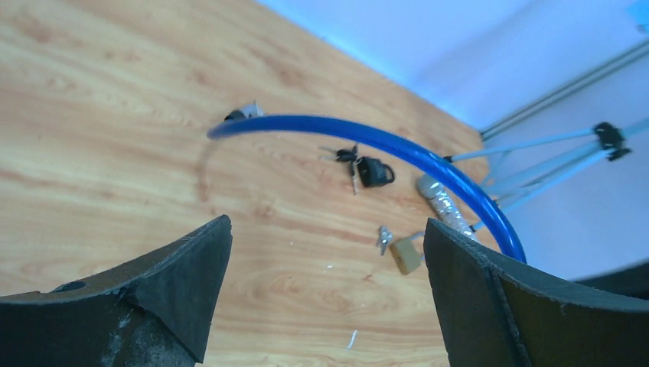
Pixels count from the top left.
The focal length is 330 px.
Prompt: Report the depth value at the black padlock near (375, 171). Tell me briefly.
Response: The depth of the black padlock near (375, 171) is 60.0cm.

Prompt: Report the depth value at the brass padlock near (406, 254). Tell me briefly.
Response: The depth of the brass padlock near (406, 254) is 57.9cm.

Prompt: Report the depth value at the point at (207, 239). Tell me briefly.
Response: The depth of the point at (207, 239) is 11.9cm.

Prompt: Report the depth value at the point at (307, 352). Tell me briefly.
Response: The depth of the point at (307, 352) is 41.9cm.

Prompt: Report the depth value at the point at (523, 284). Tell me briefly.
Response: The depth of the point at (523, 284) is 8.0cm.

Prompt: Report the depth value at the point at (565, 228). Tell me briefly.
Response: The depth of the point at (565, 228) is 81.3cm.

